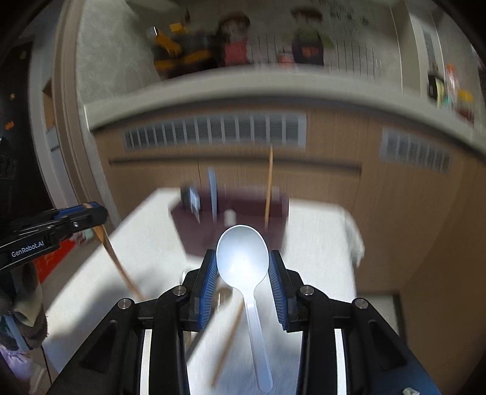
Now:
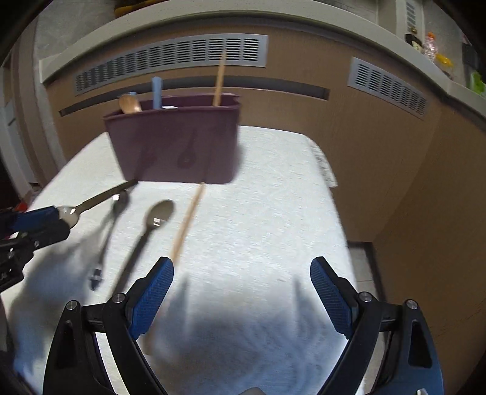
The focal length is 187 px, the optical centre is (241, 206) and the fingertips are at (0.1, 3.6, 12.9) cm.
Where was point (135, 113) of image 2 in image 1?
[196, 210]
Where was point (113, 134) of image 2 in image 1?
[177, 221]
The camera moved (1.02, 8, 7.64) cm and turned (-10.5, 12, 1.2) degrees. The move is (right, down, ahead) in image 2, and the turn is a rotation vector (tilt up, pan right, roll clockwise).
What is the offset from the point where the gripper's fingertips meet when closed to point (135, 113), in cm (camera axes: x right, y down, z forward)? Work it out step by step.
Match in image 1: (196, 210)
Lens distortion: too large to triangulate
Estimated depth ≈ 17.1 cm
Right of the camera ≈ -12.3 cm
Down from the camera ≈ -10.7 cm
Offset = (right, down, depth) - fingertips = (-12.3, -10.7, 17.1) - (0.1, 3.6, 12.9) = (-12.4, -14.3, 4.2) cm
Between the fingers? no
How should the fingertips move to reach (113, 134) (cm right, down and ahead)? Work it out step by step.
Match in image 1: (177, 221)
Lens distortion: too large to triangulate
Estimated depth ≈ 18.9 cm
Right of the camera ≈ -16.8 cm
Down from the camera ≈ -9.4 cm
Offset = (right, down, depth) - fingertips = (-16.8, -9.4, 18.9) - (0.1, 3.6, 12.9) = (-16.9, -13.0, 6.0) cm
Between the fingers? no
